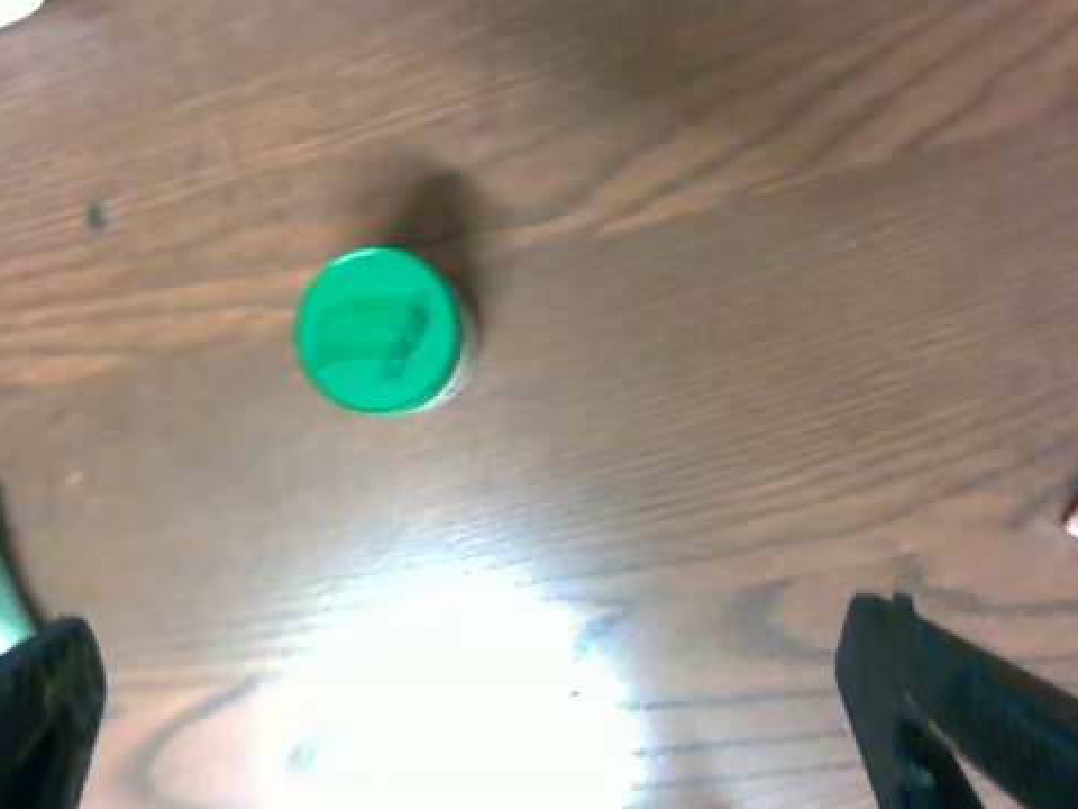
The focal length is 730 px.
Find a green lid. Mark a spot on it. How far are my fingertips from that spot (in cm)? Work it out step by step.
Where the fingertips would meet: pixel (452, 669), depth ≈ 9.5 cm
Green lid: pixel (378, 322), depth ≈ 28.6 cm
Forward = object depth − fingertip depth = 28.6 − 9.5 = 19.1 cm
Right of the fingertips ≈ -2.9 cm
Down from the fingertips ≈ -6.6 cm
Distance = √(forward² + right² + down²) = √(19.1² + (-2.9)² + (-6.6)²) = 20.4 cm
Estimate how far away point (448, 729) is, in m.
0.369
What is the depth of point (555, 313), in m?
0.358
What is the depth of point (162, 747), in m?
0.392
